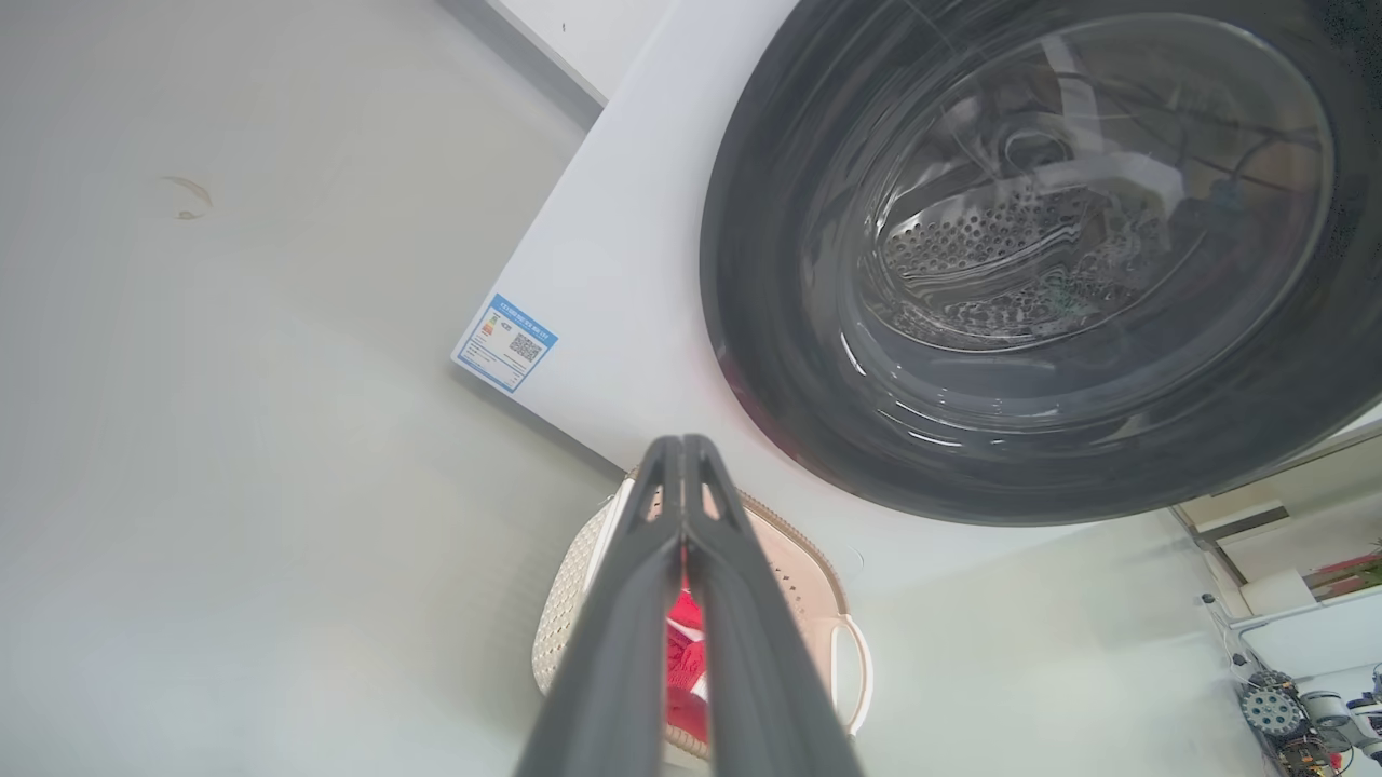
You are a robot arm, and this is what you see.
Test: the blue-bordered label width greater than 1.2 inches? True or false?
true
